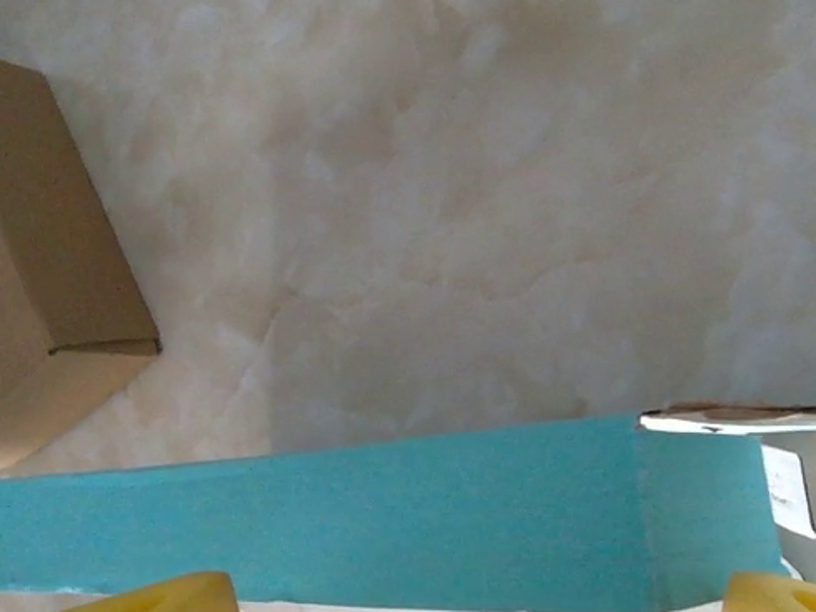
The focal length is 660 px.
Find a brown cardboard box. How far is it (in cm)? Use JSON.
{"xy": [49, 326], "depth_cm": 26.7}
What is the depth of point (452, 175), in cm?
23.5
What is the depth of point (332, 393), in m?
0.269
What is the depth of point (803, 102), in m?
0.185
